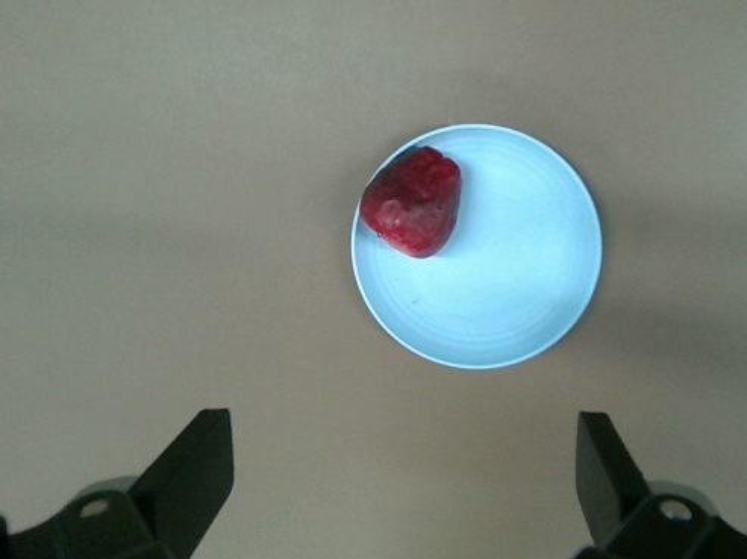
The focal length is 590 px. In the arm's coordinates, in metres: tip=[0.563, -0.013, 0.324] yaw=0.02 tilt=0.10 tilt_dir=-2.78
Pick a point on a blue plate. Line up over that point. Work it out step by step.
Blue plate: pixel (482, 305)
Going straight down, the gripper lands at: (465, 251)
Gap right in the image ≈ 0.014 m
Gap up in the image ≈ -0.047 m
Image right, in the arm's axes = (cos(yaw), sin(yaw)) = (cos(0.02), sin(0.02)) = (1.000, 0.020)
Image up, in the arm's axes = (-sin(yaw), cos(yaw)) = (-0.020, 1.000)
Move = gap right * image right + gap up * image up = 0.014 * (1.000, 0.020) + (-0.047) * (-0.020, 1.000) = (0.015, -0.047) m
New position = tip + move = (0.563, -0.013) + (0.015, -0.047) = (0.578, -0.060) m
Length of the move = sqrt(0.015^2 + (-0.047)^2) = 0.049 m
Lined up already (within 0.02 m)? 0.049 >= 0.02, so no
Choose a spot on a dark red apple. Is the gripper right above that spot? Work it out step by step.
Dark red apple: pixel (411, 202)
Going straight down, the gripper lands at: (465, 251)
Gap right in the image ≈ -0.032 m
Gap up in the image ≈ 0.048 m
Image right, in the arm's axes = (cos(yaw), sin(yaw)) = (cos(0.02), sin(0.02)) = (1.000, 0.020)
Image up, in the arm's axes = (-sin(yaw), cos(yaw)) = (-0.020, 1.000)
Move = gap right * image right + gap up * image up = -0.032 * (1.000, 0.020) + 0.048 * (-0.020, 1.000) = (-0.033, 0.047) m
New position = tip + move = (0.563, -0.013) + (-0.033, 0.047) = (0.530, 0.034) m
Length of the move = sqrt((-0.033)^2 + 0.047^2) = 0.057 m
Lined up (within 0.02 m)? 0.057 >= 0.02, so no
